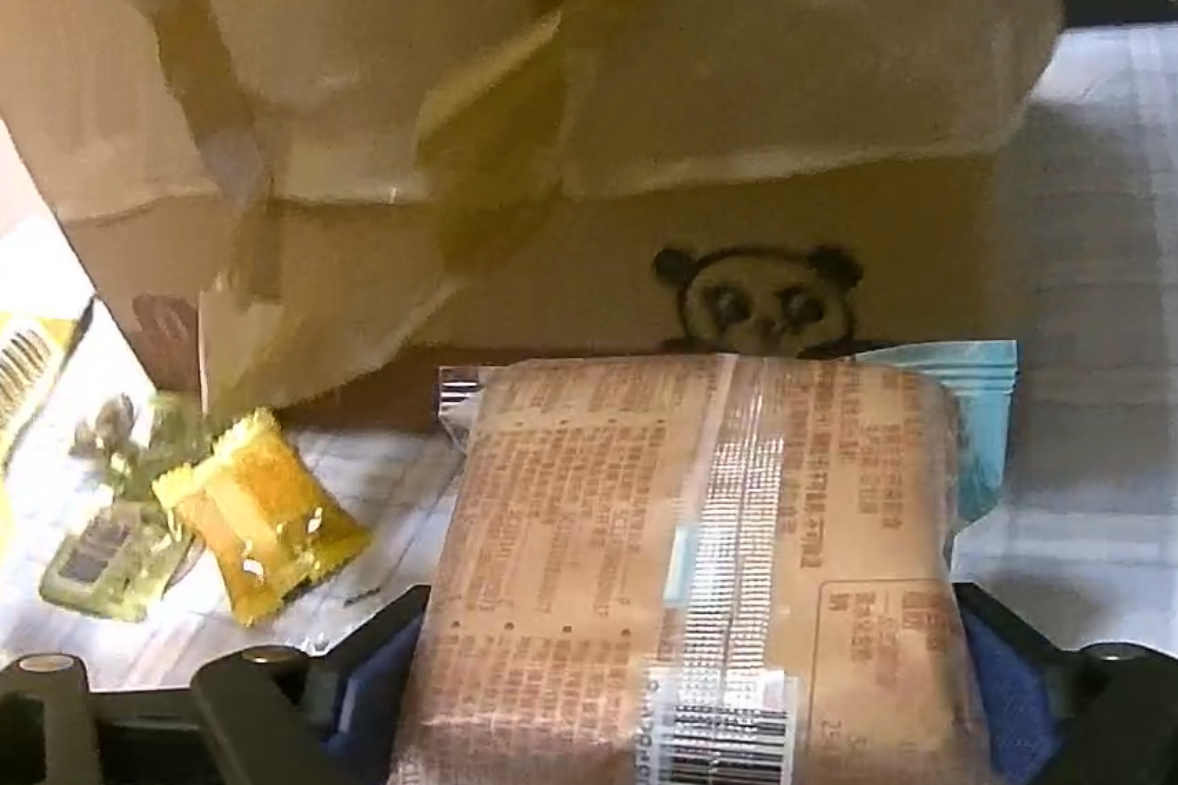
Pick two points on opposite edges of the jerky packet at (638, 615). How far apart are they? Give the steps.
Physical size ≈ 6.7 cm
Edges: (428, 607), (963, 629)
Size in the image = √((963 − 428)² + (629 − 607)²) = 535 px
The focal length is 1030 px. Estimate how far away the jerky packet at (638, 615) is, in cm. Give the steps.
Distance from the camera = focal length × physical size ÷ size in the image = 1030 × 6.7 ÷ 535 = 12.9 cm
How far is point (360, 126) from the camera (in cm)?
21.9
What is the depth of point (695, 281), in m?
0.228
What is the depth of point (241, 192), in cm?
24.8
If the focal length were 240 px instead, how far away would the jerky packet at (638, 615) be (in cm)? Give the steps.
Distance from the camera = focal length × physical size ÷ size in the image = 240 × 6.7 ÷ 535 = 3.0 cm
